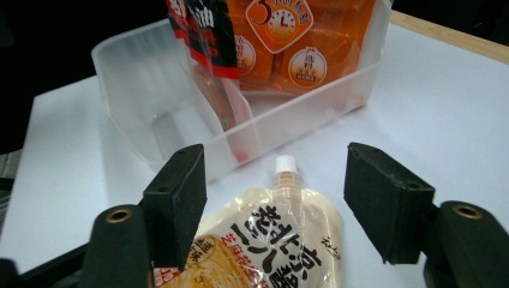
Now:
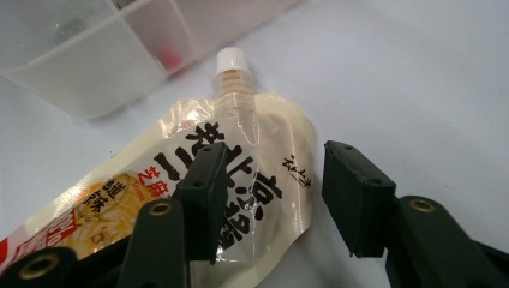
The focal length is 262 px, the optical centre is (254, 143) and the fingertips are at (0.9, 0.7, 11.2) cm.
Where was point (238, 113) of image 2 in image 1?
[290, 202]
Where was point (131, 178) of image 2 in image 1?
[216, 239]
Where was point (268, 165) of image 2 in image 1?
[310, 241]
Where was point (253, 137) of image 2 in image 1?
[300, 220]
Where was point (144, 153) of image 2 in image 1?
[222, 221]
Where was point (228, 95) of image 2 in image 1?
[283, 188]
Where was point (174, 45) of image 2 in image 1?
[247, 149]
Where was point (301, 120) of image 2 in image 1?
[334, 212]
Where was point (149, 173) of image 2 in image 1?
[229, 237]
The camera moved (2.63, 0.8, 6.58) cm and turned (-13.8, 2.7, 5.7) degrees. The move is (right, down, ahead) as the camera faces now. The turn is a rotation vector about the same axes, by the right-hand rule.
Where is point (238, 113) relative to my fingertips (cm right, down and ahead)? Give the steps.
Same point in image 1: (290, 202)
Lens distortion: small
Without the rotation = (290, 202) rotated by (13.8, -2.7, -5.7) degrees = (279, 135)
Parallax in x = 279 - 238 = 41 px
Pixels from centre = 279 - 254 = 25 px
Depth = (focal length · move right - pixels from centre · move ahead) / parallax = (262 · 2.63 - 25 · 6.58) / 41 = (689.06 - 164.5) / 41 = 524.56 / 41 = 12.8 cm
Right of the camera = (x - centre x) · depth / focal length = (238 - 254) · 12.8 / 262 = -0.8 cm
Down from the camera = (y - centre y) · depth / focal length = (113 - 143) · 12.8 / 262 = -1.5 cm
Offset = (right, down, depth) - fingertips = (-0.8, -1.5, 12.8) - (0.9, 0.7, 11.2) = (-1.7, -2.2, 1.6) cm
Between the fingers? no
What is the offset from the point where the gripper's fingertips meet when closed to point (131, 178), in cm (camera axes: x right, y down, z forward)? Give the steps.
Same point in image 1: (216, 239)
Lens distortion: small
Without the rotation = (216, 239) rotated by (13.8, -2.7, -5.7) degrees = (212, 176)
Parallax in x = 212 - 131 = 81 px
Pixels from centre = 212 - 254 = -42 px
Depth = (focal length · move right - pixels from centre · move ahead) / parallax = (262 · 2.63 - (-42) · 6.58) / 81 = (689.06 - (-276.36)) / 81 = 965.42 / 81 = 11.9 cm
Right of the camera = (x - centre x) · depth / focal length = (131 - 254) · 11.9 / 262 = -5.6 cm
Down from the camera = (y - centre y) · depth / focal length = (178 - 143) · 11.9 / 262 = 1.6 cm
Offset = (right, down, depth) - fingertips = (-5.6, 1.6, 11.9) - (0.9, 0.7, 11.2) = (-6.5, 0.9, 0.7) cm
Between the fingers? no
